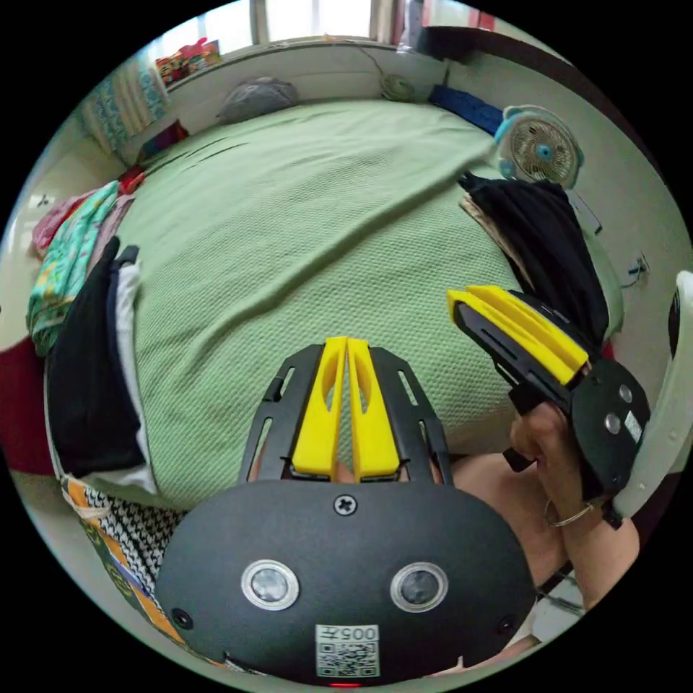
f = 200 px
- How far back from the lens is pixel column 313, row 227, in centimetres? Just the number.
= 27.1
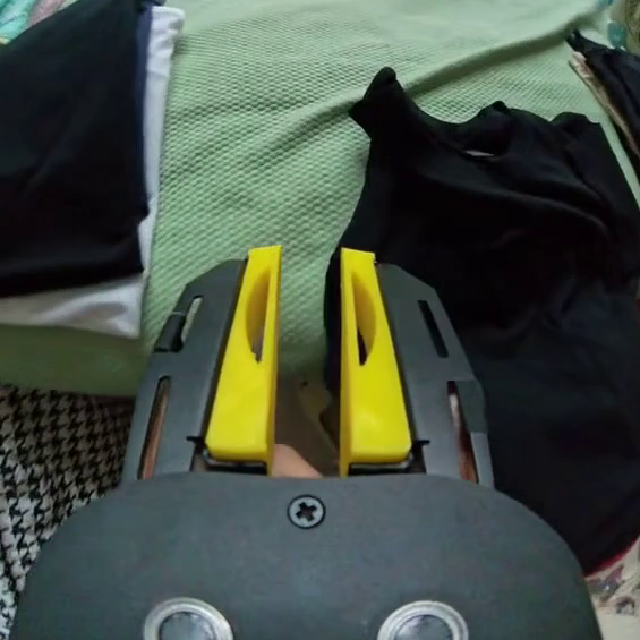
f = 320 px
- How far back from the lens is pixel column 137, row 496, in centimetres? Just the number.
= 5.1
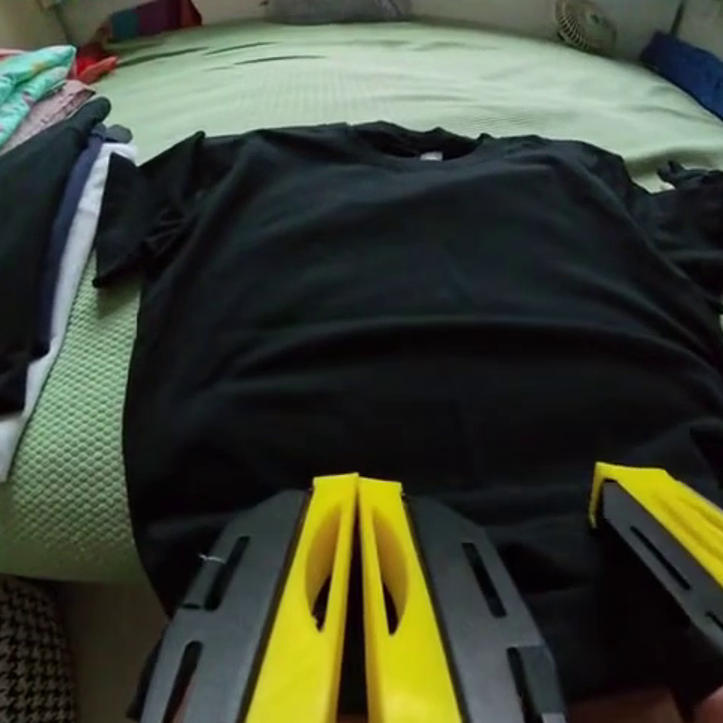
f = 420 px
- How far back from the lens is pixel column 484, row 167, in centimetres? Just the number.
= 42.8
